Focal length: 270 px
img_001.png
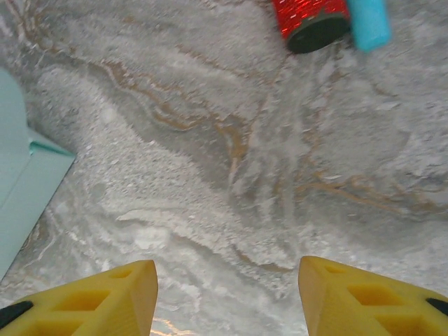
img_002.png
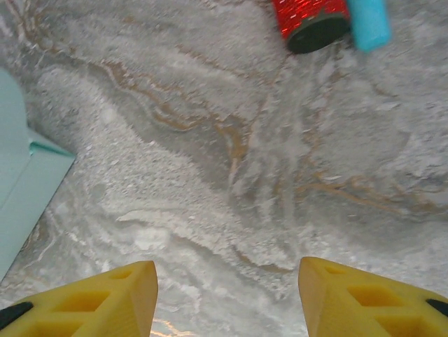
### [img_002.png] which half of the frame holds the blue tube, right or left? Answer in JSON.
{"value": "right"}

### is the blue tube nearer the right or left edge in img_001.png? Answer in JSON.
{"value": "right"}

